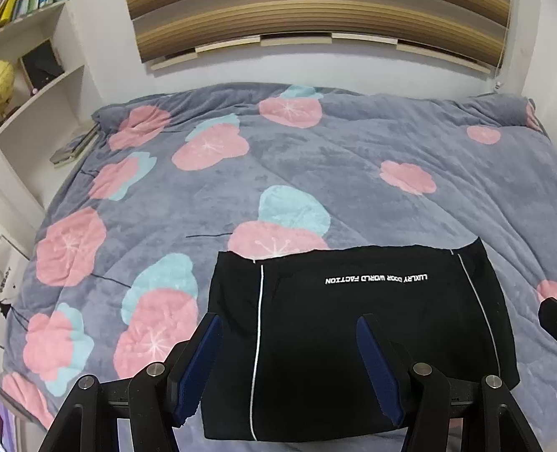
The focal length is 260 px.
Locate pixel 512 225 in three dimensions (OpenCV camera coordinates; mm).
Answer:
(603, -20, 461)

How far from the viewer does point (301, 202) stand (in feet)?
1.943

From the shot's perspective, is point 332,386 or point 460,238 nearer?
point 332,386

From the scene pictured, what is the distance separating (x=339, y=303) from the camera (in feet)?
1.171

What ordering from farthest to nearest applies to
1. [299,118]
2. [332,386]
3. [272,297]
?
[299,118] → [272,297] → [332,386]

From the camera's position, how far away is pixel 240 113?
2.817ft

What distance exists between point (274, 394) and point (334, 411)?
85mm

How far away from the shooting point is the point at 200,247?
1.783 feet

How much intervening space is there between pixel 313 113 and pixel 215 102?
0.372 metres

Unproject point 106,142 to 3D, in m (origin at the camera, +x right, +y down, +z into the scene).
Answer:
(-0.735, -0.372, 0.884)

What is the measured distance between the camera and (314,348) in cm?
32.8

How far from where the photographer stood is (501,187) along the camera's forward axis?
1.698ft

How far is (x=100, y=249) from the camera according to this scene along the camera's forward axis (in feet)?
1.870

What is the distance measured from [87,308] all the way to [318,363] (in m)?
0.539

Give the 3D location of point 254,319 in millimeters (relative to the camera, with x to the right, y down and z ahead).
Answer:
(-39, 145, 380)

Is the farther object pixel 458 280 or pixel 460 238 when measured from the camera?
pixel 460 238

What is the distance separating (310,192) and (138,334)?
1.627 feet

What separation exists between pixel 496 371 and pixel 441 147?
0.652m

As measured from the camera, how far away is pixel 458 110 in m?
0.720

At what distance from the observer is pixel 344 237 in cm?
52.0

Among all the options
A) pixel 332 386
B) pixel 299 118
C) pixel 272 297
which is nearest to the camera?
pixel 332 386

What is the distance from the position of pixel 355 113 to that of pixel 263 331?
2.522 ft

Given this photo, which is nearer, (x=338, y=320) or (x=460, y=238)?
(x=338, y=320)
